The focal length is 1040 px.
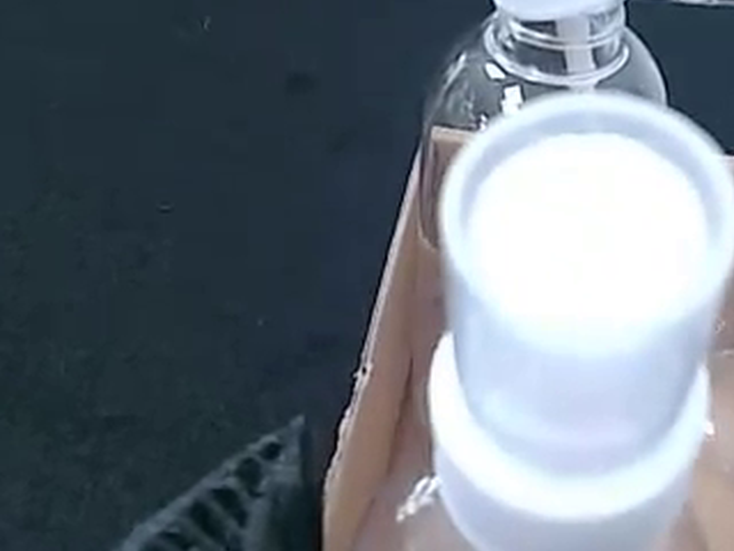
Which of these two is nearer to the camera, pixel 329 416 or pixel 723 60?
pixel 329 416

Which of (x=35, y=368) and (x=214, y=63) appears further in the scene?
(x=214, y=63)

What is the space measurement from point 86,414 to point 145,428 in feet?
0.045

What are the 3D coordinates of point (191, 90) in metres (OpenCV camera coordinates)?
(-0.050, -0.053, 0.303)

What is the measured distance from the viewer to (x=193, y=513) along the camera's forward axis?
0.110 metres

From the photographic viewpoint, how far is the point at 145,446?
0.221 m

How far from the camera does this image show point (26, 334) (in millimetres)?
242

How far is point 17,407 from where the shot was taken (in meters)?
0.228

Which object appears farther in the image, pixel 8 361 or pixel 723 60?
pixel 723 60

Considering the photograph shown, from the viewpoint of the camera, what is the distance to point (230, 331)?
242 mm

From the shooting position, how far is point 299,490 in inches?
4.62

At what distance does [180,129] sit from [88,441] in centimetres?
10.2

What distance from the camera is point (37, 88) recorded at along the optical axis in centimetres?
30.2

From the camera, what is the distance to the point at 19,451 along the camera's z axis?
0.221m

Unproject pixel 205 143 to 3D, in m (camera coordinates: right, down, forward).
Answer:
(-0.044, -0.036, 0.287)

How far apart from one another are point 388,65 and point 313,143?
0.135ft
